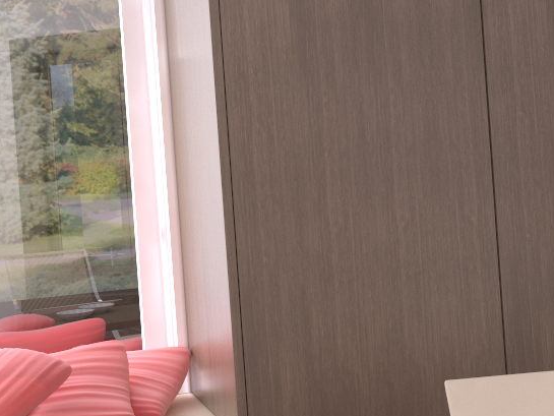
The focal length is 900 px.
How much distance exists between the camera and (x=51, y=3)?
2.68m

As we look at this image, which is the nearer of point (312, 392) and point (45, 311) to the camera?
point (312, 392)

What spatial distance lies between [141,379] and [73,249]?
50 cm

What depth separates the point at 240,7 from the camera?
6.88ft

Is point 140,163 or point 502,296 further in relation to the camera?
point 140,163

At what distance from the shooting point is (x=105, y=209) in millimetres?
2721

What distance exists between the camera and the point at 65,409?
7.03ft

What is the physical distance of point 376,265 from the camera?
7.18 ft

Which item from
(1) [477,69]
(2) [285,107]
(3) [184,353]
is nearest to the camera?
(2) [285,107]

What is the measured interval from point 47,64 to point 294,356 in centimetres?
119

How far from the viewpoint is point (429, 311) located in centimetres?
222

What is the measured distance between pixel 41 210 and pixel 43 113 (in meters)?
0.29

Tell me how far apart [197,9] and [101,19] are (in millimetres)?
623

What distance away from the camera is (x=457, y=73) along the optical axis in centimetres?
225

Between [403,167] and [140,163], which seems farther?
[140,163]

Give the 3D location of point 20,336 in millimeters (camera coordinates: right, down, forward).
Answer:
(-748, 374, 2650)

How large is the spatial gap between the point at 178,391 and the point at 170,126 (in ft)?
2.50

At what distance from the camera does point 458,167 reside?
2251 mm

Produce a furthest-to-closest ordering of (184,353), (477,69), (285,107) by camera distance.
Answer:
(184,353) → (477,69) → (285,107)

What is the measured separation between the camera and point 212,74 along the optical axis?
82.2 inches

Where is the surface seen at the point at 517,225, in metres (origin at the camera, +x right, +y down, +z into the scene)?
(0.62, 0.04, 2.30)

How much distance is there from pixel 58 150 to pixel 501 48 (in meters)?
1.31

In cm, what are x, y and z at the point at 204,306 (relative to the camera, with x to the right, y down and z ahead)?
(-19, 26, 238)
